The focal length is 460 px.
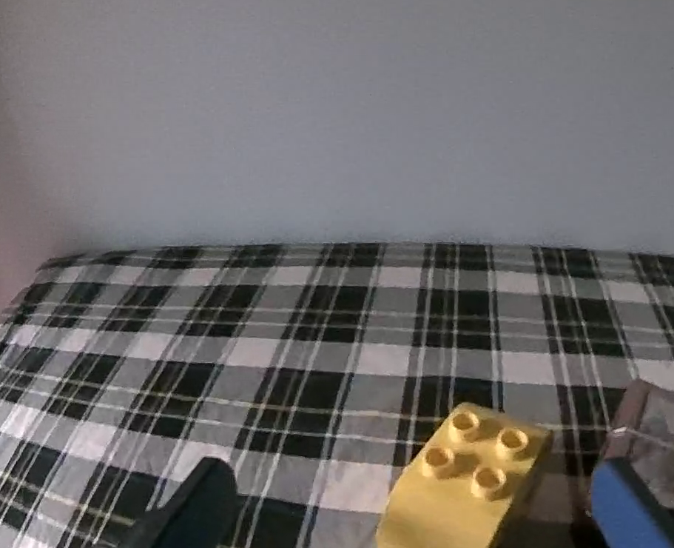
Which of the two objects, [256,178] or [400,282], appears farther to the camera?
[256,178]

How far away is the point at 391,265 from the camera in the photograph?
0.284 meters

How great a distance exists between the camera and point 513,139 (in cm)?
25.4

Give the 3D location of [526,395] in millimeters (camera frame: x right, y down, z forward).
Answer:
(83, 53, 181)

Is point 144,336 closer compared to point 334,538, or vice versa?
point 334,538

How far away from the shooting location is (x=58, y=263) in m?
0.376

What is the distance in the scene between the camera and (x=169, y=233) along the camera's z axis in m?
0.353

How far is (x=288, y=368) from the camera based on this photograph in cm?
21.8

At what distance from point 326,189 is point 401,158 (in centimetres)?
5.5

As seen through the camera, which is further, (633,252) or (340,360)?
(633,252)

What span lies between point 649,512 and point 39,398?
11.60 inches

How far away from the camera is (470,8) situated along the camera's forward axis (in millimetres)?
219

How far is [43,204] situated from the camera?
1.217 ft

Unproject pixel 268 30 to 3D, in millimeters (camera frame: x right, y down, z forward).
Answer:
(-47, -152, 254)

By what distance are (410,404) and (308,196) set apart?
0.172m

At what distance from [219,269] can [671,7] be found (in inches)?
13.35

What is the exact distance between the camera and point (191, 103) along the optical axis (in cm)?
29.0
